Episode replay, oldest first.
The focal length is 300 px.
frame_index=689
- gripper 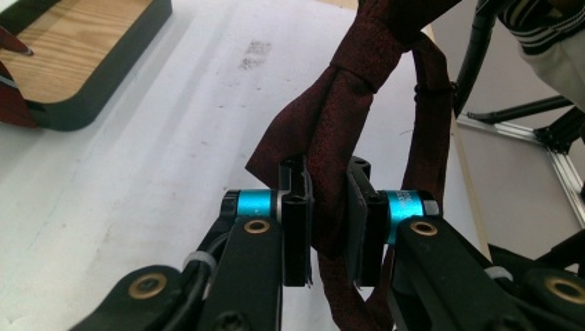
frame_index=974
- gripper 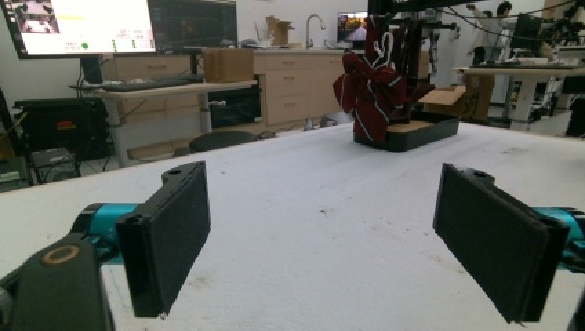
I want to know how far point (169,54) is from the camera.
1.756 meters or so.

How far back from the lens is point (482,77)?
Somewhere near 2.120 meters.

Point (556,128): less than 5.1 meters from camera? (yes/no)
Yes

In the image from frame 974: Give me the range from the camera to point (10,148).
The camera is 1.840 meters from point (10,148).

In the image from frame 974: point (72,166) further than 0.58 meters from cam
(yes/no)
Yes

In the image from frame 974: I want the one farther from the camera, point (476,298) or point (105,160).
It's point (105,160).

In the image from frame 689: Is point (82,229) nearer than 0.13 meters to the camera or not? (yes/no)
No

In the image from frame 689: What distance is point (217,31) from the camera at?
0.322 meters.

